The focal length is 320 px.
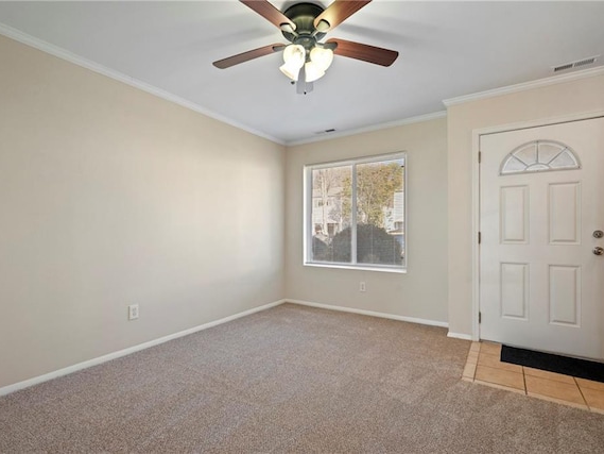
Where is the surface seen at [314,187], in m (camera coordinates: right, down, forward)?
(0.19, -0.58, 4.71)

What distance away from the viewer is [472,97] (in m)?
3.18

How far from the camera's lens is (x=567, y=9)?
6.40ft

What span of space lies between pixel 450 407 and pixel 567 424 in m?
0.61

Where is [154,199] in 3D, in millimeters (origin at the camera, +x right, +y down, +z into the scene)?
(-1435, -267, 3024)

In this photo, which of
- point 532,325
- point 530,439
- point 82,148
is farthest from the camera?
point 532,325

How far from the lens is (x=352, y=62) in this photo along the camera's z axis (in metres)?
2.53

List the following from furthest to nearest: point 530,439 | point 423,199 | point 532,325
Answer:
point 423,199, point 532,325, point 530,439

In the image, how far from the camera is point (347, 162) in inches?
172

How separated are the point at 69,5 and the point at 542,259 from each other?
160 inches

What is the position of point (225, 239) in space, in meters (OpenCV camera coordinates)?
(-0.93, 0.16, 3.80)

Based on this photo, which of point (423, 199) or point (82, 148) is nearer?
point (82, 148)

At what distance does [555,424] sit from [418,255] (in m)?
2.10

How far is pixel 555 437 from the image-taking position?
174cm

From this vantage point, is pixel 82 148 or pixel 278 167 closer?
pixel 82 148

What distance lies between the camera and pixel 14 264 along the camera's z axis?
6.96 feet

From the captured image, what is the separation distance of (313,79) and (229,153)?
6.62 feet

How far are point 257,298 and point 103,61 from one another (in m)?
3.08

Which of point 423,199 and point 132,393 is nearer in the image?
point 132,393

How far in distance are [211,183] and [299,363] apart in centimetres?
217

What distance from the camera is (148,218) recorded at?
117 inches

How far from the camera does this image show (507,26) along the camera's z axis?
6.91 ft

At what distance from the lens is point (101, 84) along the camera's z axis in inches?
103
